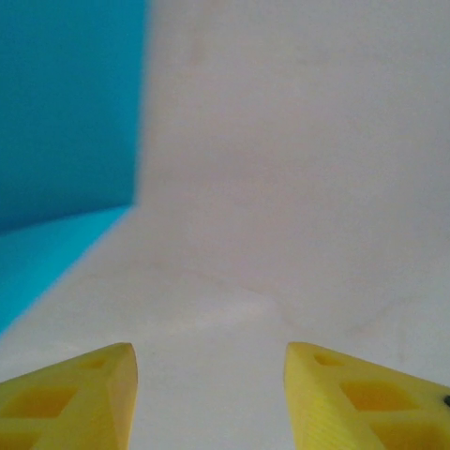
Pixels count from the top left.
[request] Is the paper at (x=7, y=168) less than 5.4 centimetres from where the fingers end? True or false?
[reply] False.
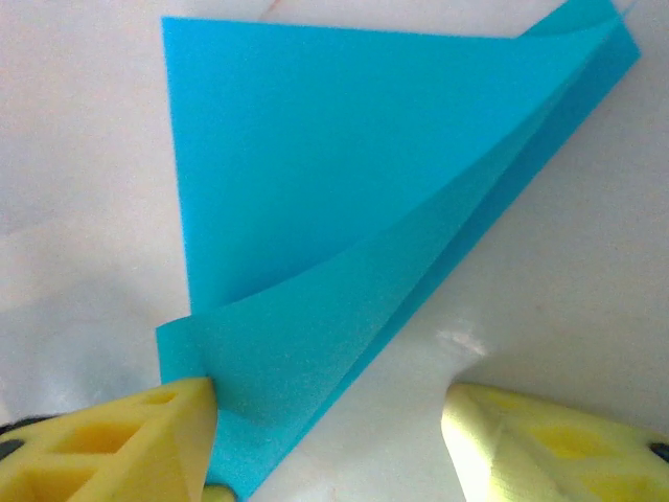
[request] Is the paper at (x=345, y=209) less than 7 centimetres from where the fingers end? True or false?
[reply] True.
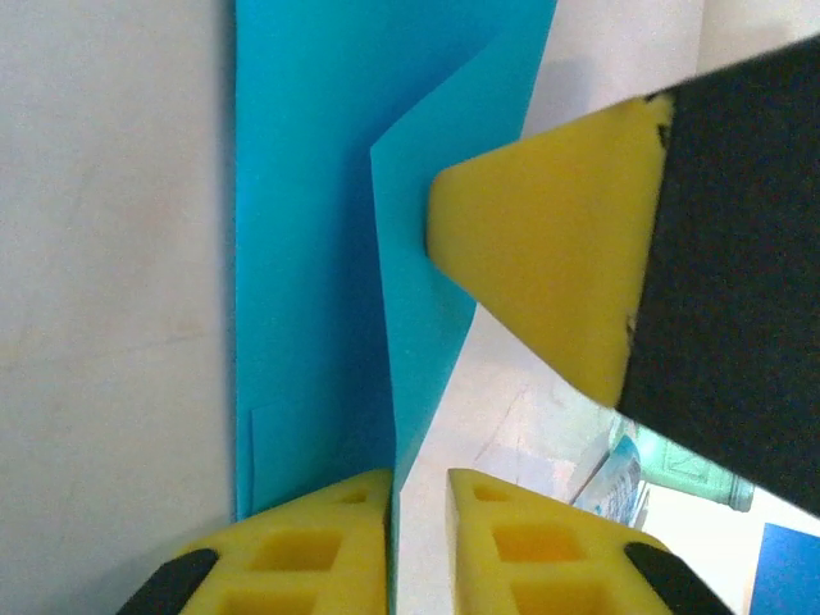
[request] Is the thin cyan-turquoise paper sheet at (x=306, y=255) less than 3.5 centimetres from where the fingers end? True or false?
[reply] False.
